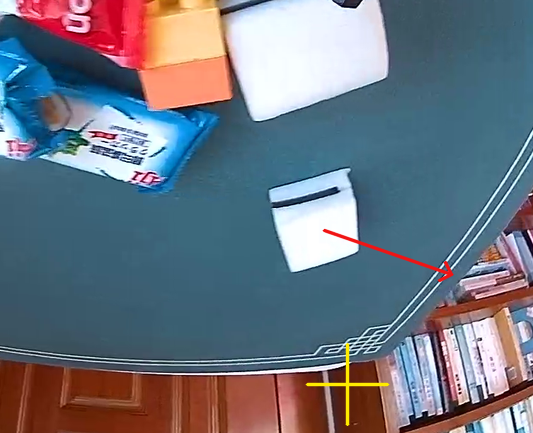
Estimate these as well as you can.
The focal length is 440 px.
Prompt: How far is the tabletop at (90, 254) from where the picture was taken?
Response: 0.275 meters

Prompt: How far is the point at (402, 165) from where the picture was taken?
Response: 0.255 meters

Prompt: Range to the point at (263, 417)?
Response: 0.930 meters

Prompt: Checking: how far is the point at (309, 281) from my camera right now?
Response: 0.341 meters

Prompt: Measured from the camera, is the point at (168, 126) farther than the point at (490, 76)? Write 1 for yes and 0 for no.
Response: 0

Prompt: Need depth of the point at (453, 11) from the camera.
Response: 0.180 meters

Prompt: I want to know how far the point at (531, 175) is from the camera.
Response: 0.295 meters

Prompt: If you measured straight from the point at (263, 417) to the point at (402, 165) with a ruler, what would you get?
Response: 0.836 meters

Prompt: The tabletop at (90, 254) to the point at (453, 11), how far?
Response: 0.260 meters

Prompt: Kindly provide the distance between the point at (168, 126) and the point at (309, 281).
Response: 0.201 meters

